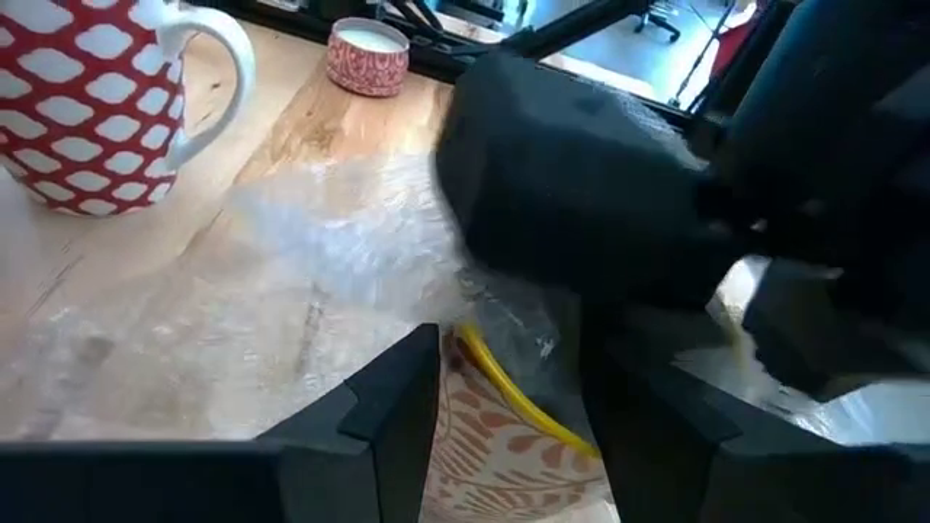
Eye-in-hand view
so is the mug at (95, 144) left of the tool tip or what yes
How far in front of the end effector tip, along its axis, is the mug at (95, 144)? 8.4cm from the fingertips.
